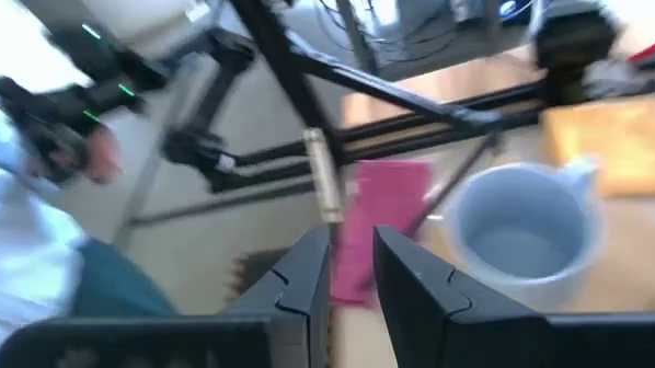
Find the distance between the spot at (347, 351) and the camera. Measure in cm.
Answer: 45.5 centimetres or so.
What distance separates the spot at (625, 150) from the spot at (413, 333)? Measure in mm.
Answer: 511 millimetres
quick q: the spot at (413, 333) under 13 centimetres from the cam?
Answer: yes
